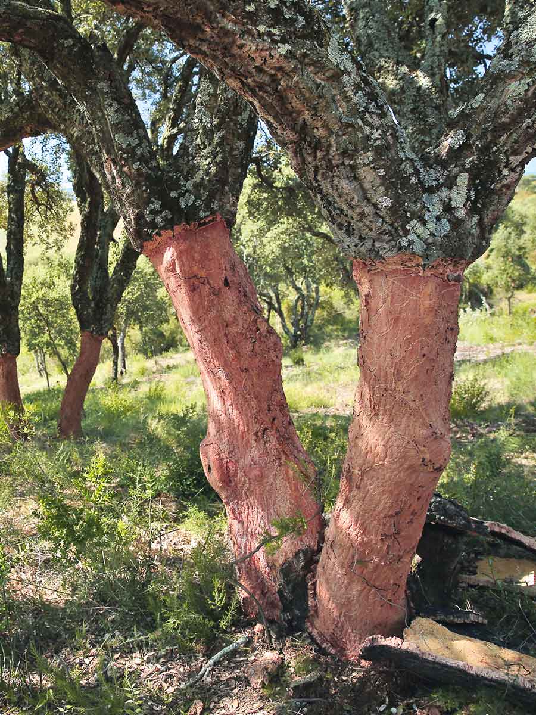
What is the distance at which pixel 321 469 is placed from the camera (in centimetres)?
534

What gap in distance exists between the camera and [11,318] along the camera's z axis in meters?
7.27

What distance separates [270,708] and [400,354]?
1878 mm

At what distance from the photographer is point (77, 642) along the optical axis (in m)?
3.04

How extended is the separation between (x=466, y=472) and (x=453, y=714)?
9.87 feet

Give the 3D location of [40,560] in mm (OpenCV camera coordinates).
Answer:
(-1655, 1478, 3822)

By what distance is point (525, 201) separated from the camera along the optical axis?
5094 cm

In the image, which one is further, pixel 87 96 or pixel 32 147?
pixel 32 147

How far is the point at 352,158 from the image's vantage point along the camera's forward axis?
225 centimetres

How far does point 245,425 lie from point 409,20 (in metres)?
5.67

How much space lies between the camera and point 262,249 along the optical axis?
1975 centimetres

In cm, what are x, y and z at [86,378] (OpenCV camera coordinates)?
(-257, 30, 743)

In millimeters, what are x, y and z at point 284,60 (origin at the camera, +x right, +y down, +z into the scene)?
(66, -1189, 2107)

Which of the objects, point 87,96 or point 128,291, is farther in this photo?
point 128,291

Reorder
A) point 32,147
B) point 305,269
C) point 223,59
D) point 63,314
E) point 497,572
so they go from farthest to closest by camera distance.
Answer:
point 305,269, point 63,314, point 32,147, point 497,572, point 223,59

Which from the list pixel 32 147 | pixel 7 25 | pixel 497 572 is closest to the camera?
pixel 7 25

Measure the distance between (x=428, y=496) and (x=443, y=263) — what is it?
113cm

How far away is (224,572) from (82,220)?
554 centimetres

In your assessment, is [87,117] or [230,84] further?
[87,117]

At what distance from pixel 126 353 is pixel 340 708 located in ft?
101

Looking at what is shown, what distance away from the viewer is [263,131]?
311 inches

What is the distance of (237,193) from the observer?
3164mm

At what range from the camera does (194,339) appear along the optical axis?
309 cm
